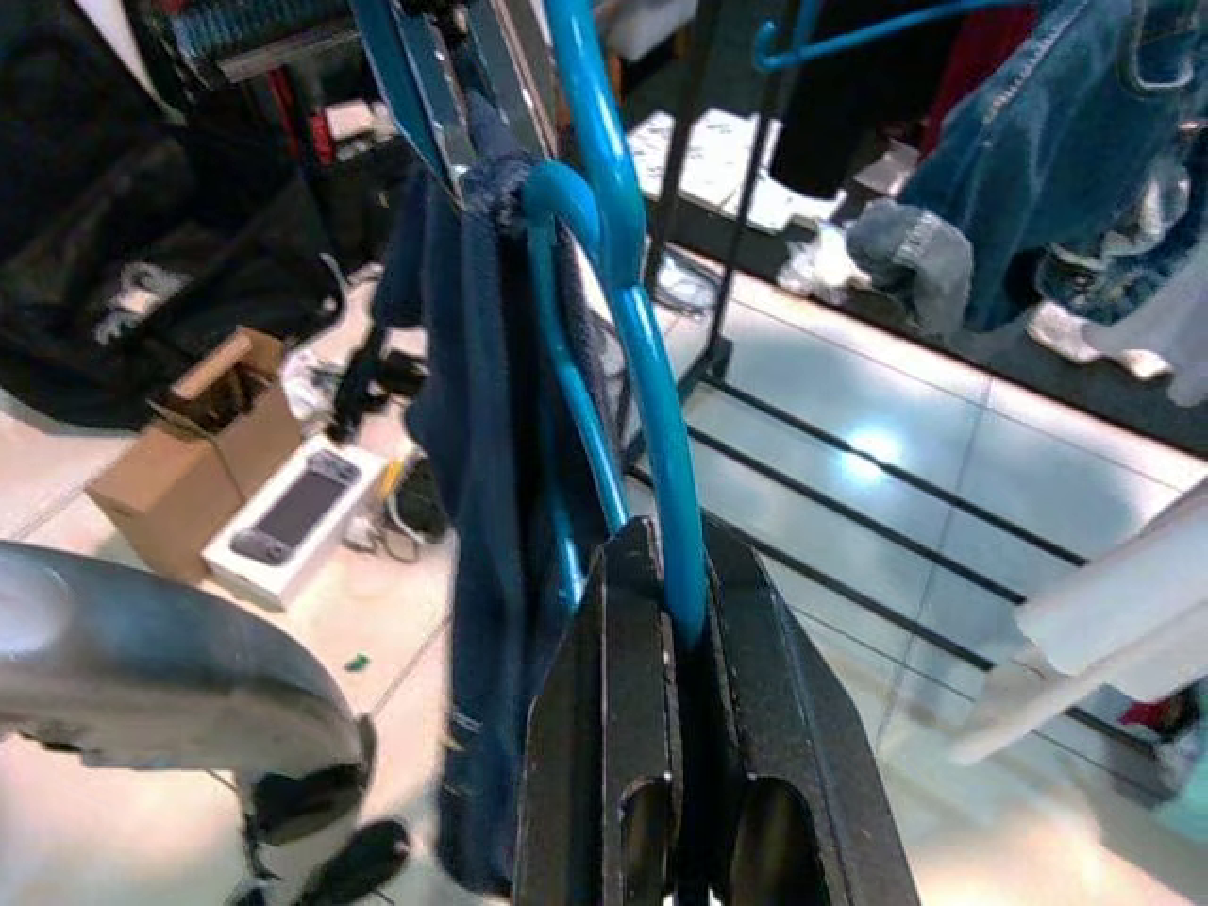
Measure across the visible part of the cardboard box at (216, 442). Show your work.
True size ~ 26.3 cm
Endpoints: (133, 546), (278, 367)
Size in pixels = sqrt((278 - 133)**2 + (546 - 367)**2) = 230 px
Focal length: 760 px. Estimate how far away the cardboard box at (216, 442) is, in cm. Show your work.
Depth = focal length * true size / size in pixels = 760 * 26.3 / 230 = 86.9 cm
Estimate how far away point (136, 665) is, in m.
0.361
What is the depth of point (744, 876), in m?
0.066
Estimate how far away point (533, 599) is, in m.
0.146
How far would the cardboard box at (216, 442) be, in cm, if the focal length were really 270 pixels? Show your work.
Depth = focal length * true size / size in pixels = 270 * 26.3 / 230 = 30.9 cm
